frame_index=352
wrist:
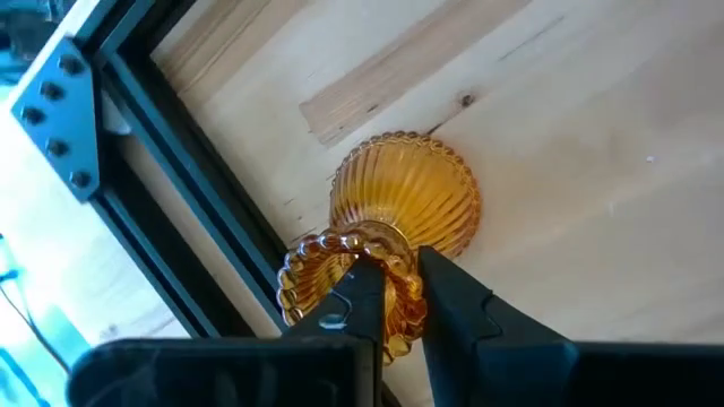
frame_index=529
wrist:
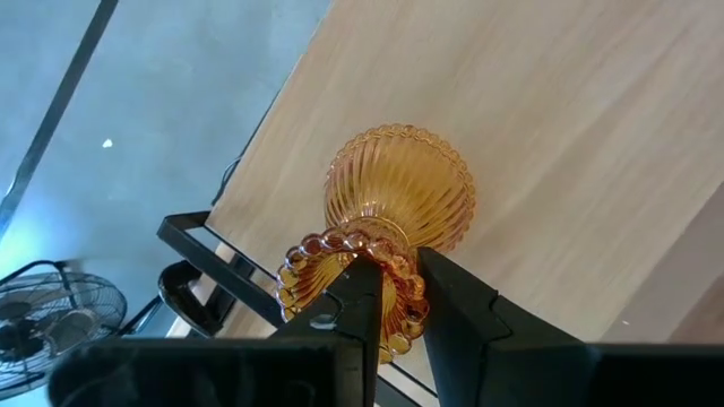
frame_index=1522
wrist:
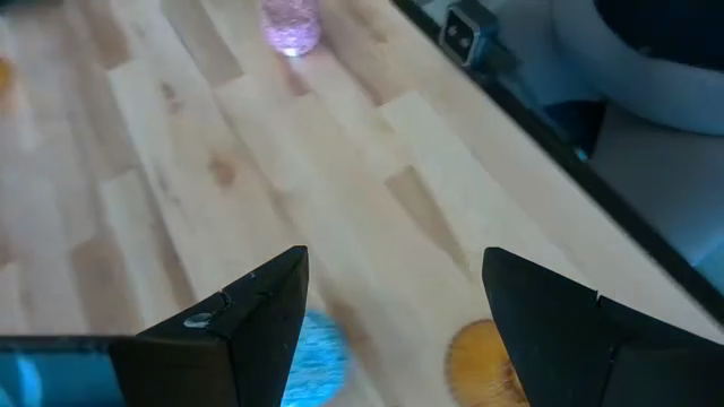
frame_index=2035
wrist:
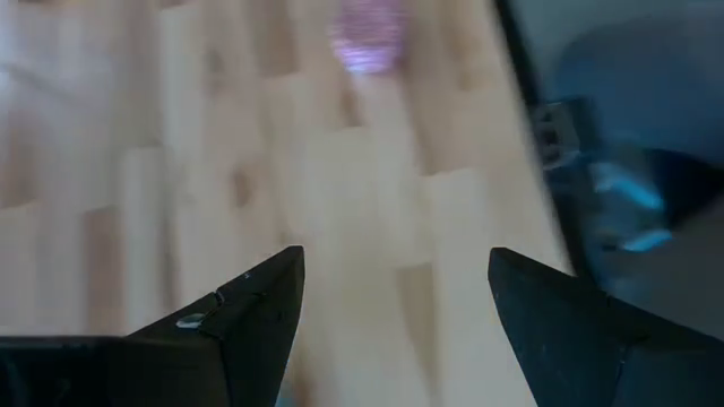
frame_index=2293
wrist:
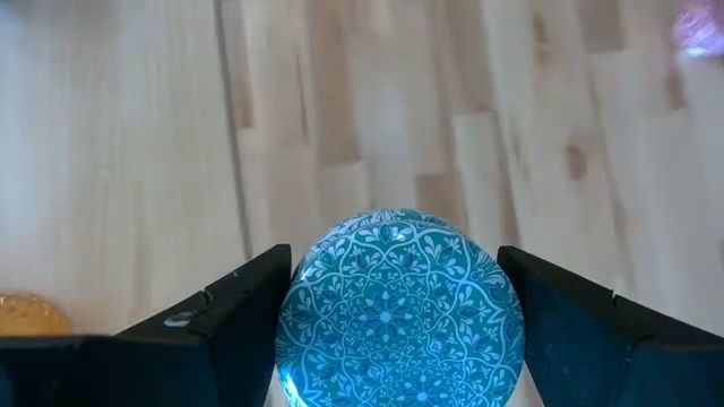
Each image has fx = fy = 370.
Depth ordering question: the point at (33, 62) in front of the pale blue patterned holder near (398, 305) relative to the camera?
No
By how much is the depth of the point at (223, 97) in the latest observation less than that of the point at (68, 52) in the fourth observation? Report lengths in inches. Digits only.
7.8
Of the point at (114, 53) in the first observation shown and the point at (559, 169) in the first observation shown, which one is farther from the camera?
point at (114, 53) in the first observation shown
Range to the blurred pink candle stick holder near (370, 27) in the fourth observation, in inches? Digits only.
12.8
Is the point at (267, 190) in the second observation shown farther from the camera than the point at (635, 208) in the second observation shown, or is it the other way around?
point at (267, 190) in the second observation shown
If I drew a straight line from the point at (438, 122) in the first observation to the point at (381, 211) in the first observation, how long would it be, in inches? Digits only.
2.7
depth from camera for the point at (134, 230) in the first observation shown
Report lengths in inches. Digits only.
8.2
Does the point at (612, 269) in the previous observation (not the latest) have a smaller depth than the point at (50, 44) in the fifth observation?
No
